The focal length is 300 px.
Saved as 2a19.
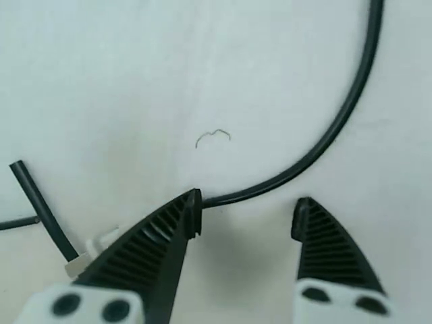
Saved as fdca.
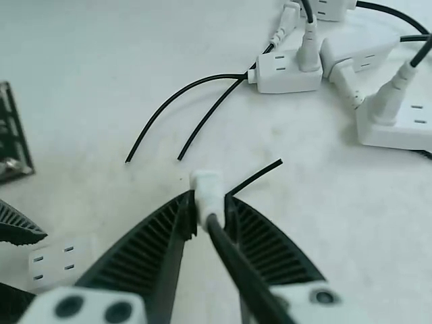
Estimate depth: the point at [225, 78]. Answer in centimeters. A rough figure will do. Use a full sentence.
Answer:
The point at [225, 78] lies at roughly 26 centimetres from the camera.
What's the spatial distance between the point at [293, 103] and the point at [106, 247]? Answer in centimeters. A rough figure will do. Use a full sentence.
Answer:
Going straight from the point at [293, 103] to the point at [106, 247] covers 18 centimetres.
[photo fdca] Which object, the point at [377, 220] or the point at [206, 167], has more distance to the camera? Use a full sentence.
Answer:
Of the point at [377, 220] and the point at [206, 167], the one with the larger depth is the point at [206, 167].
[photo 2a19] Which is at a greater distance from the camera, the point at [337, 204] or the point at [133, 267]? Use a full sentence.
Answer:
Between the point at [337, 204] and the point at [133, 267], the more distant from the lens is the point at [337, 204].
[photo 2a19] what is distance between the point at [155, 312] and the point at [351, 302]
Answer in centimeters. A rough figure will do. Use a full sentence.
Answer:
The Euclidean distance from the point at [155, 312] to the point at [351, 302] measures 5 centimetres.
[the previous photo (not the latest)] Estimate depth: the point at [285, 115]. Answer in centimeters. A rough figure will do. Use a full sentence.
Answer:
Seen from the camera, the point at [285, 115] lies at a depth of 12 centimetres.
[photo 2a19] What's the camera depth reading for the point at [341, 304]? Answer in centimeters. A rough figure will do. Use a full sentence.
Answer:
The distance between the lens and the point at [341, 304] is 7 centimetres.
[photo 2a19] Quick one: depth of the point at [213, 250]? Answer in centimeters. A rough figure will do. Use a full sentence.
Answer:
The camera sees the point at [213, 250] at a depth of 14 centimetres.
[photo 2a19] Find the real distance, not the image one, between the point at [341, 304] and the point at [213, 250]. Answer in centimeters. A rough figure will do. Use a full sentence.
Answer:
The point at [341, 304] and the point at [213, 250] are 8 centimetres apart.
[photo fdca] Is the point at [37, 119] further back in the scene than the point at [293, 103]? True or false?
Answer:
True
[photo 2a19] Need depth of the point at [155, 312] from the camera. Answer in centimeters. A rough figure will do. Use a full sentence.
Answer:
The depth of the point at [155, 312] is 8 centimetres.
